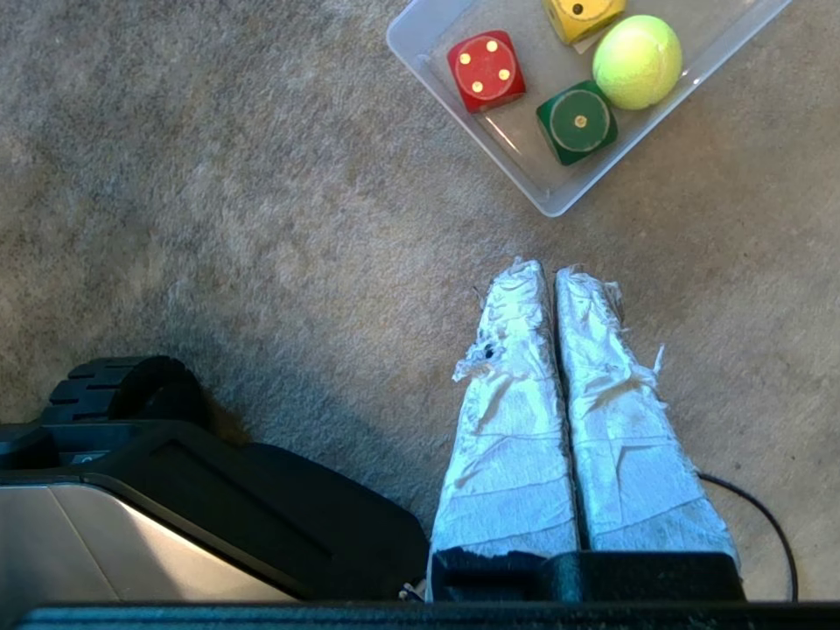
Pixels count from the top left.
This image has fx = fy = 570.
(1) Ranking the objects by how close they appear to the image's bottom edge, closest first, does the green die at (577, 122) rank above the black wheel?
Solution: No
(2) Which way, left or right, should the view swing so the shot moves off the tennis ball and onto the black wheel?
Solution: Left
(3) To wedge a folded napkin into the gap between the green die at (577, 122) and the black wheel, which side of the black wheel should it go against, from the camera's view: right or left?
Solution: Right
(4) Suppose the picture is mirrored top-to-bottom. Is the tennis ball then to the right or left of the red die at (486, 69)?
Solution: Right
